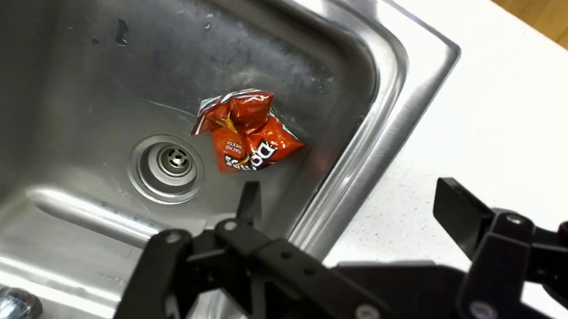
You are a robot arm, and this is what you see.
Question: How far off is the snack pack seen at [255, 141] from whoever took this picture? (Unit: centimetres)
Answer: about 42.2 cm

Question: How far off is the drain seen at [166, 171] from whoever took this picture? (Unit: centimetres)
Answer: about 53.3 cm

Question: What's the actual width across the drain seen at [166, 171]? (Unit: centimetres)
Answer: about 11.4 cm

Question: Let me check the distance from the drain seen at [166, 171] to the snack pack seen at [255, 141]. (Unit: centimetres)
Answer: about 19.7 cm

